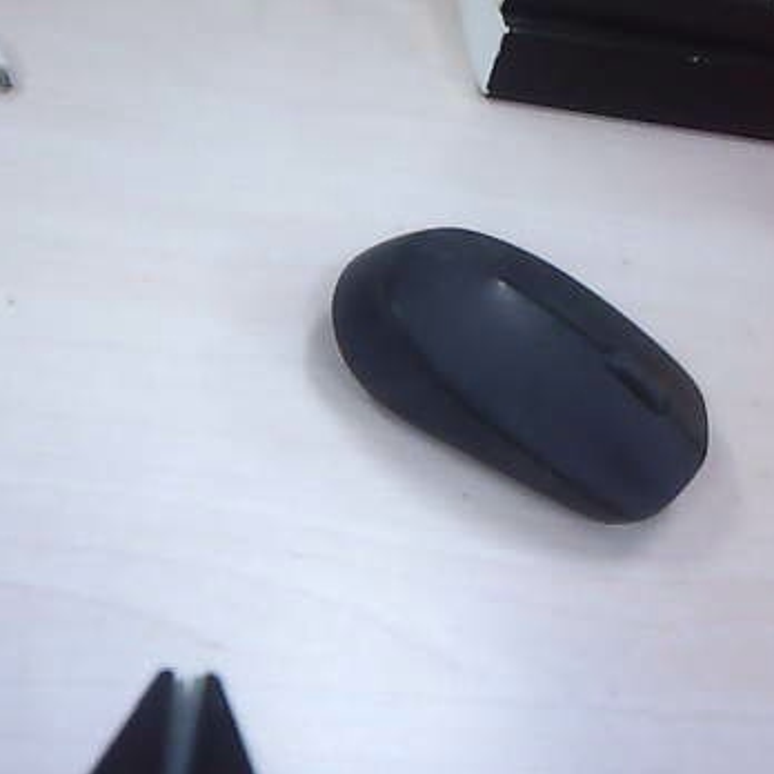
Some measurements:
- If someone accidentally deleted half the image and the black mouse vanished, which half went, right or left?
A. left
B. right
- B
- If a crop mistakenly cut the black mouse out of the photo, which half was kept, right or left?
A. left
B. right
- A
